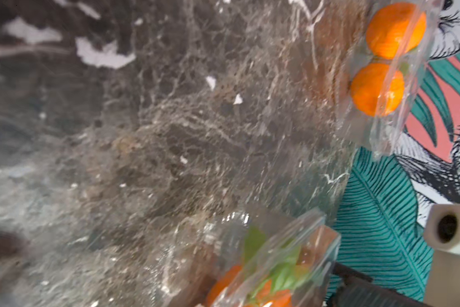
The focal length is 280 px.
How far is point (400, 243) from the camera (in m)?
0.601
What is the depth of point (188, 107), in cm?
13.8
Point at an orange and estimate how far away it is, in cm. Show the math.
Location: (366, 84)
Edge pixels: (354, 77), (400, 102)
Span in the image = √((400 - 354)² + (102 - 77)²) = 52 px
Actual span ≈ 6.1 cm
Distance = focal length · actual span / span in the image = 280 · 6.1 / 52 = 32.8 cm
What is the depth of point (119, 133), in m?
0.111
